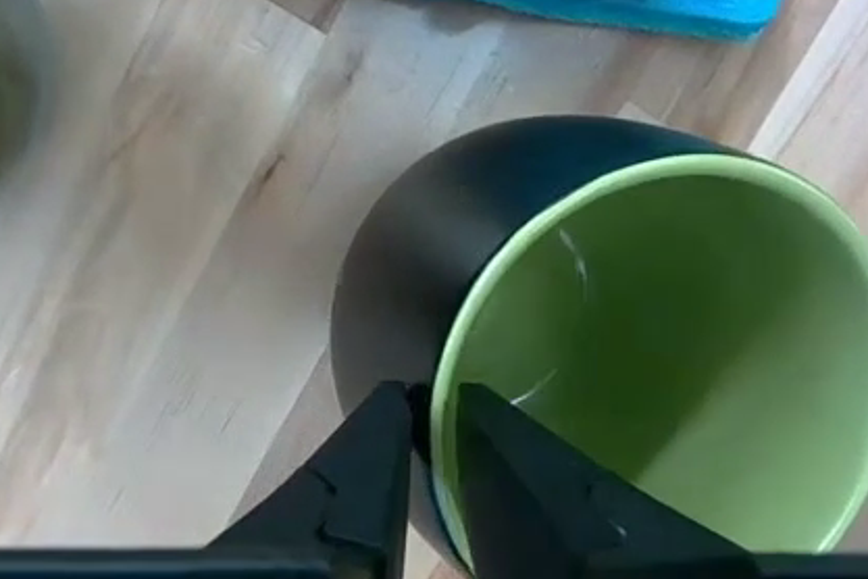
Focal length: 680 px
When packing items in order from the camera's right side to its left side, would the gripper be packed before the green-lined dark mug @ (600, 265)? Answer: No.
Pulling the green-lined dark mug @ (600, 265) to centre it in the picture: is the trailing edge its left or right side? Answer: Right.
